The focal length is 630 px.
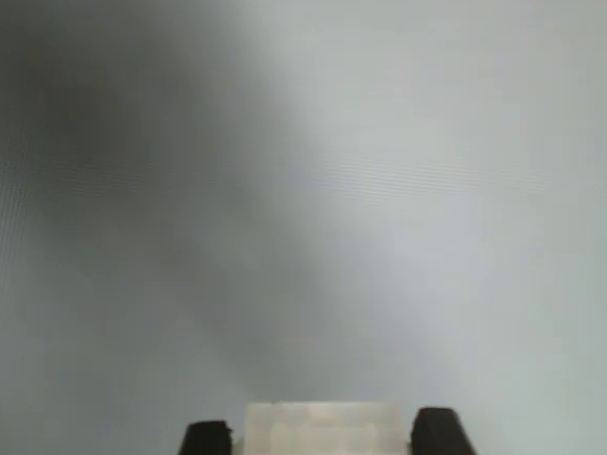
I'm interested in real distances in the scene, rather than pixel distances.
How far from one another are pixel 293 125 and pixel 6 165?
7.2 cm

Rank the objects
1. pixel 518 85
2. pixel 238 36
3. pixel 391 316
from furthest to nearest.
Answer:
pixel 391 316 → pixel 518 85 → pixel 238 36

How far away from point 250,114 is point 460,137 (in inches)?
2.35

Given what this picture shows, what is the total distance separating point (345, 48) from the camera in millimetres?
161

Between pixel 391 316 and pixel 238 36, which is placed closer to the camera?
pixel 238 36

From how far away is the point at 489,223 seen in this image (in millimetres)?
193

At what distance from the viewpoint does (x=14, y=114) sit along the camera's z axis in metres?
0.15

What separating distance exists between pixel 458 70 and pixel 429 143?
21 millimetres

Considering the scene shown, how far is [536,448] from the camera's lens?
0.24 m

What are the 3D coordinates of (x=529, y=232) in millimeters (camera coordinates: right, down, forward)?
(70, 1, 198)

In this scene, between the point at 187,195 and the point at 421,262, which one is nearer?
the point at 187,195

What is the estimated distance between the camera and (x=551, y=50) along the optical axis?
0.569ft

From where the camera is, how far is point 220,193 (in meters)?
0.17

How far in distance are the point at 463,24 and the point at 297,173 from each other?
0.06 m

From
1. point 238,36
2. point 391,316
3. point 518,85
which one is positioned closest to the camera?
point 238,36

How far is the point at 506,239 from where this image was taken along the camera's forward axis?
197 millimetres

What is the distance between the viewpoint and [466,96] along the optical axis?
174mm

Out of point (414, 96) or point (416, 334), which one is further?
point (416, 334)

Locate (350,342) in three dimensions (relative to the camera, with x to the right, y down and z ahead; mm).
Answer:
(15, 36, 200)

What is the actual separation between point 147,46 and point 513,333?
146mm

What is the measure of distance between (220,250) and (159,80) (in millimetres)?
50

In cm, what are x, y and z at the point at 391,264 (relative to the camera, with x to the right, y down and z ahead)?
(2.7, 1.1, 19.1)

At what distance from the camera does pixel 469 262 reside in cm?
19.7
